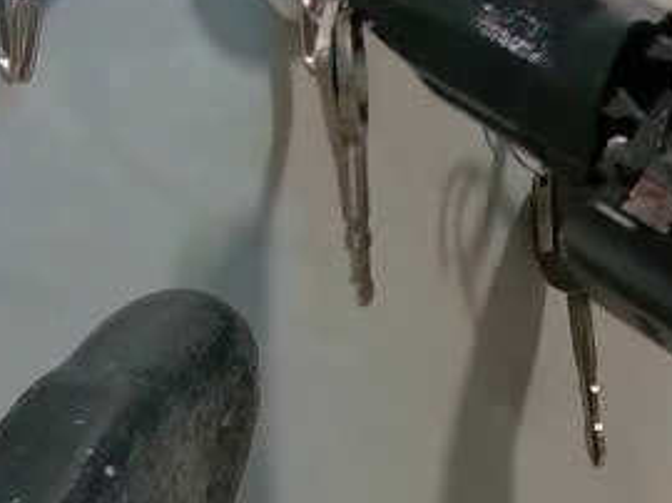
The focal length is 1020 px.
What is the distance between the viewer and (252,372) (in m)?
0.10

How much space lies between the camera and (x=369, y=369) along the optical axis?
0.24 m

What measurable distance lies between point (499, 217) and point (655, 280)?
0.350 ft

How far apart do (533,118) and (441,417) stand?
11.1 cm

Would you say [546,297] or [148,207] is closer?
[148,207]

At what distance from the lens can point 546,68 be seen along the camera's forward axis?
6.12 inches

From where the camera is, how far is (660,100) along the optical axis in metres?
0.15

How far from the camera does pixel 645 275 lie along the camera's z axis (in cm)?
14.8

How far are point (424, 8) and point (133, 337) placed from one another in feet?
0.33

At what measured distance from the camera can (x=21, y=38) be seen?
0.19 meters

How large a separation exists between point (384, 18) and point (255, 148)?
5.2 centimetres

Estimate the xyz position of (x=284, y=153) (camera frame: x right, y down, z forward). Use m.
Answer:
(-0.010, -0.021, 0.223)

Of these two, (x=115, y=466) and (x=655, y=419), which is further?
(x=655, y=419)

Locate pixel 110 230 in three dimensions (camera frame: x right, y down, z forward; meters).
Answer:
(-0.043, -0.004, 0.207)

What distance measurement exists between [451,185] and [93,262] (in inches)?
3.38

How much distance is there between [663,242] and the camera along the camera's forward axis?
146mm

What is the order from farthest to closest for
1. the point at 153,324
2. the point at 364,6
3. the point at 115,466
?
1. the point at 364,6
2. the point at 153,324
3. the point at 115,466

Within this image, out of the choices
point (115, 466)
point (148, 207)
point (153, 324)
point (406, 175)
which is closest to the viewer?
point (115, 466)

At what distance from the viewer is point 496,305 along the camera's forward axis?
25.5 cm

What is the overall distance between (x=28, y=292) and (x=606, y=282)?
0.11 m

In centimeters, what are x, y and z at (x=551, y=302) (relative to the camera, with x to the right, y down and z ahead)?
(5.7, 1.4, 26.4)

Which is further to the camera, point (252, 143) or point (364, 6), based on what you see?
point (252, 143)

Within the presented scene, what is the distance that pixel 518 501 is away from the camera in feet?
0.87
